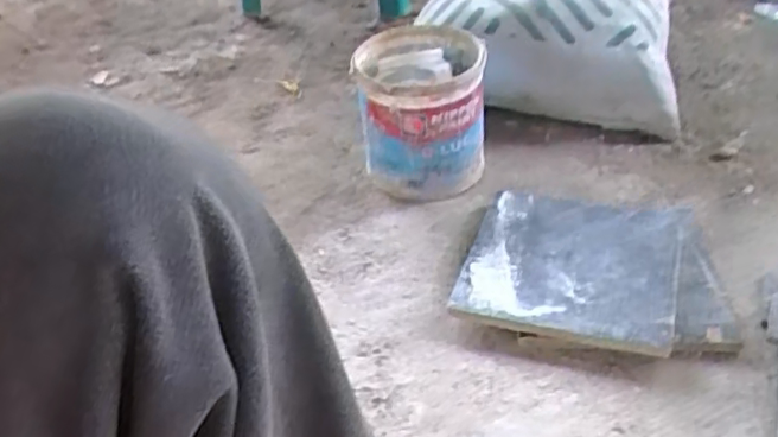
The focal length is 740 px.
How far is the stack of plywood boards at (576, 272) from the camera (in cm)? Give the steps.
Edge pixels: (447, 303), (740, 335)
Real size: about 37.0 cm
Size in the image = sqrt((740 - 447)^2 + (335 - 303)^2) = 295 px
Depth = focal length * real size / size in the image = 740 * 37.0 / 295 = 92.8 cm
